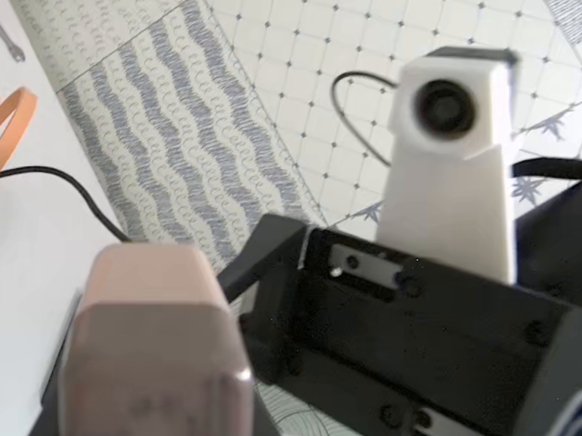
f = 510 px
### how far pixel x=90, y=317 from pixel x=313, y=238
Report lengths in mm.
168

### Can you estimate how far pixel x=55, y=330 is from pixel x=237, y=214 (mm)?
316

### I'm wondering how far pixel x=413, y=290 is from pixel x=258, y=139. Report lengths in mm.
519

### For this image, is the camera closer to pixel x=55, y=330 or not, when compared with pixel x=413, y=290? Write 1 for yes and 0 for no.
0

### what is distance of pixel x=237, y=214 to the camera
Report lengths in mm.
744

